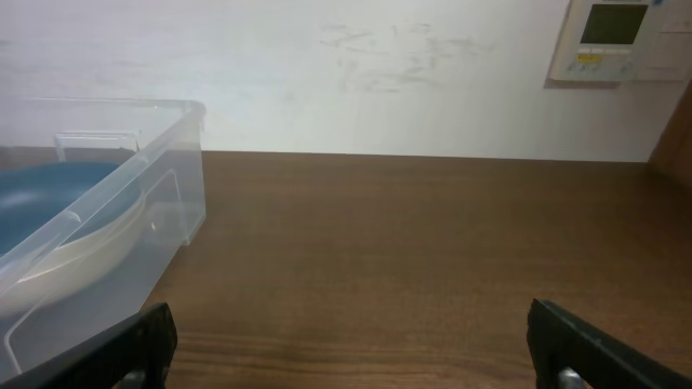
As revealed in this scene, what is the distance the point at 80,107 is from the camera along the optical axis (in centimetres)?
40.0

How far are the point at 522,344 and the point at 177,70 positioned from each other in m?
0.593

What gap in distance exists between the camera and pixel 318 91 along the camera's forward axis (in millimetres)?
575

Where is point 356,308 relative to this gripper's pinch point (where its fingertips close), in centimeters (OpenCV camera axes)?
(1.2, 7.1, 22.6)

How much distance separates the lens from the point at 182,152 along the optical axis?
1.148 feet

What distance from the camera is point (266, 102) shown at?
0.587 metres

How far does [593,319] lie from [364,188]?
12.12 inches

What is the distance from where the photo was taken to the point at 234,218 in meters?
0.443

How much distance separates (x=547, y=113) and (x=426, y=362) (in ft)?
1.614

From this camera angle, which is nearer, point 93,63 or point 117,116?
point 117,116

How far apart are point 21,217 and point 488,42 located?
642mm

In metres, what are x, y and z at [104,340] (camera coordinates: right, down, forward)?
(-0.049, 0.030, 0.072)

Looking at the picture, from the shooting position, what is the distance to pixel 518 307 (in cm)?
32.6

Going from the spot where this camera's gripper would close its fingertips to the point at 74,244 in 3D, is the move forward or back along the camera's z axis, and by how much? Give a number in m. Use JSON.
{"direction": "forward", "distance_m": 0.113}

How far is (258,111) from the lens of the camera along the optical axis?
0.595 m

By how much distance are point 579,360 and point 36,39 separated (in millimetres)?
757

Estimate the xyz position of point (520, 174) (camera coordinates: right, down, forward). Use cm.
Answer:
(29.4, -3.1, 57.8)

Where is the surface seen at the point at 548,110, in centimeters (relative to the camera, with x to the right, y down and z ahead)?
(34.2, -13.7, 57.9)

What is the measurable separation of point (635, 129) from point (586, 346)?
699mm

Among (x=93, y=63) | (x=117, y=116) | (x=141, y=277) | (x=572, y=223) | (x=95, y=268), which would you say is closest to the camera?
(x=95, y=268)

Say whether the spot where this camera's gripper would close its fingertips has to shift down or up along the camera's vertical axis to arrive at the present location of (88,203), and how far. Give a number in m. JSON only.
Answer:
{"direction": "up", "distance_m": 0.028}

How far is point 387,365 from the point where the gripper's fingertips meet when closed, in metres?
0.205

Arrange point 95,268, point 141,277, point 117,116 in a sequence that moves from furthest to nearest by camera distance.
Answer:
point 117,116 → point 141,277 → point 95,268

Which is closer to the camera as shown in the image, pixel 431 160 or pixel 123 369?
pixel 123 369

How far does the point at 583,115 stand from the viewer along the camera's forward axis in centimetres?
58.1

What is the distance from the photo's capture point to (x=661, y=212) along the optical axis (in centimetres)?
48.1

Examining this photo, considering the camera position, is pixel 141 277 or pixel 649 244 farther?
pixel 649 244
